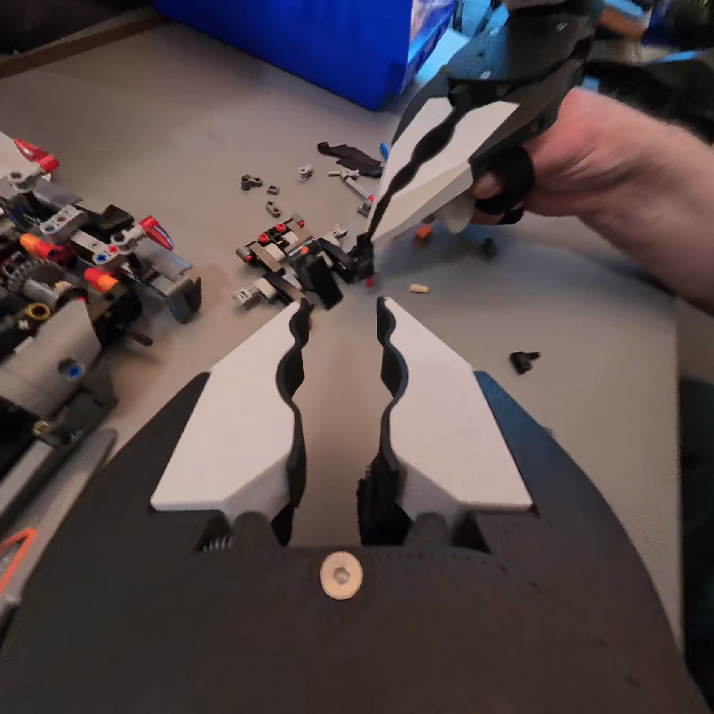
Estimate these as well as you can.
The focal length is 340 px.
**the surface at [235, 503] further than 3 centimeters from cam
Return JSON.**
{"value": true}

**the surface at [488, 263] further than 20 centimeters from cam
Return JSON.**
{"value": true}

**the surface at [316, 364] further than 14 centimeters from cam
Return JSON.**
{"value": true}

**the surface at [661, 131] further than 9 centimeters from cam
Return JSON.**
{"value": true}

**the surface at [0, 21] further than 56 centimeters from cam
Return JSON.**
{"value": false}

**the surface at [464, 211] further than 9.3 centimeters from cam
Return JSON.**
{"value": true}

